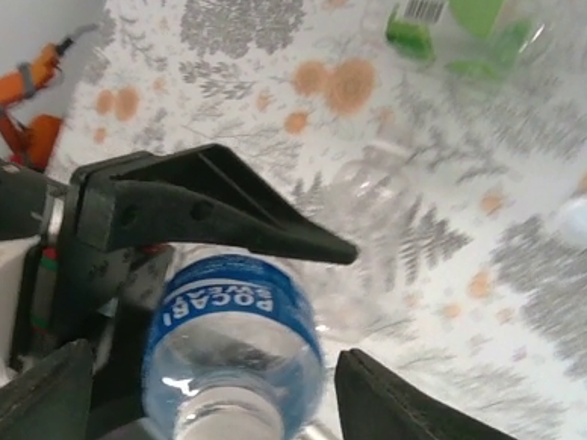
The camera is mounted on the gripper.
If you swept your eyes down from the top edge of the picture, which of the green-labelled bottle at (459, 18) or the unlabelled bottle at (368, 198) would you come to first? the green-labelled bottle
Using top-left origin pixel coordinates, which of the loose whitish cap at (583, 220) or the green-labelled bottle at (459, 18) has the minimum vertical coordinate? the green-labelled bottle
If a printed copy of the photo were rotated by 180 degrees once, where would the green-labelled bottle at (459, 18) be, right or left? left
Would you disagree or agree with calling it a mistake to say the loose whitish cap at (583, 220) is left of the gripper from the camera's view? agree
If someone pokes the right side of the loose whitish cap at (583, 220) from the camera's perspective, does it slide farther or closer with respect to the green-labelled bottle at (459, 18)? closer
